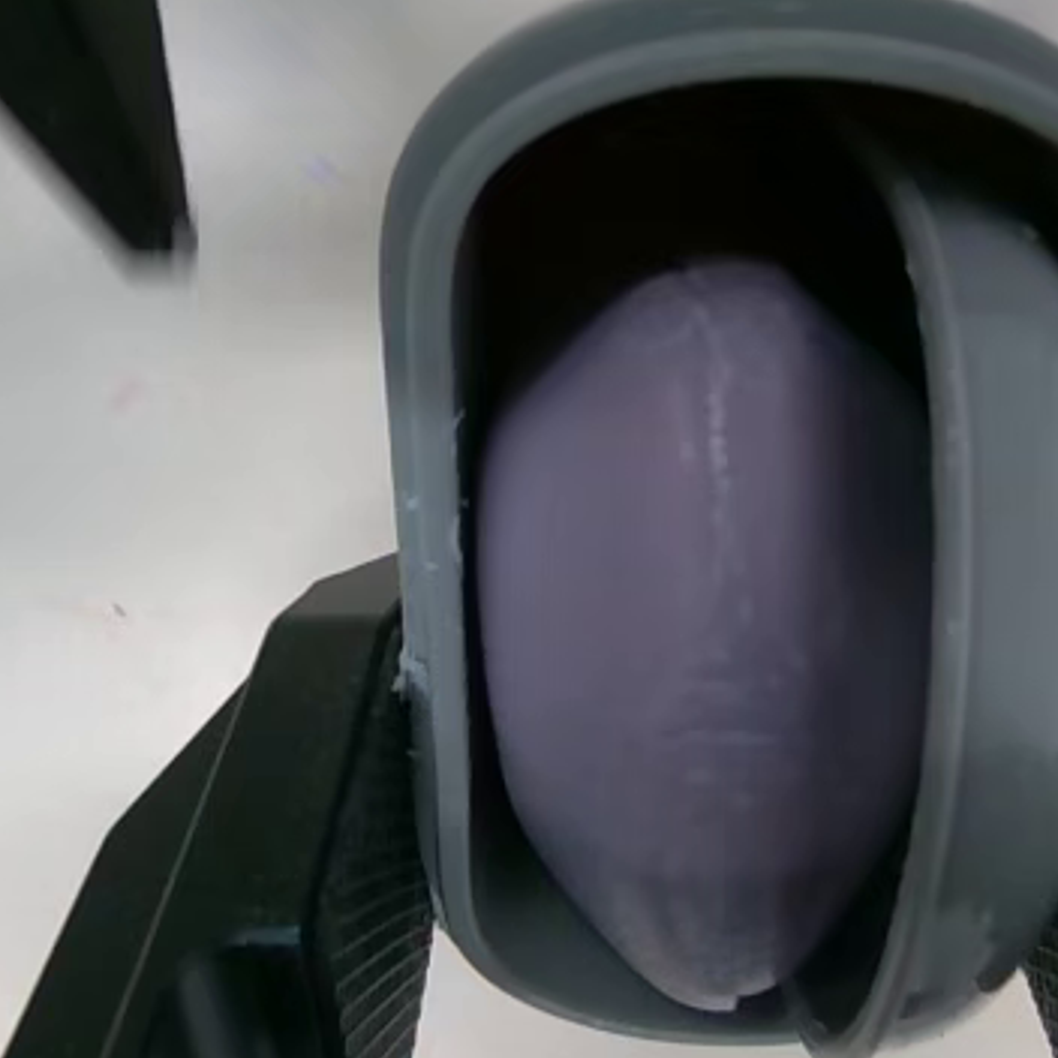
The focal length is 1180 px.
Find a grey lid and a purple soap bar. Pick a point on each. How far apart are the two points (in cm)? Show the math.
Grey lid: pixel (894, 37), depth ~ 5.7 cm
Purple soap bar: pixel (707, 488), depth ~ 5.7 cm
Gap in the image plane ~ 2.4 cm
Depth gap = 5.7 - 5.7 = 0.0 cm
Distance = sqrt(gap in the image plane**2 + depth gap**2) = sqrt(2.4**2 + 0.0**2) = 2.4 cm
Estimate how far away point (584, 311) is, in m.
0.06
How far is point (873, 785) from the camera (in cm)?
6.1
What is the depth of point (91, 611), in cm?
14.6
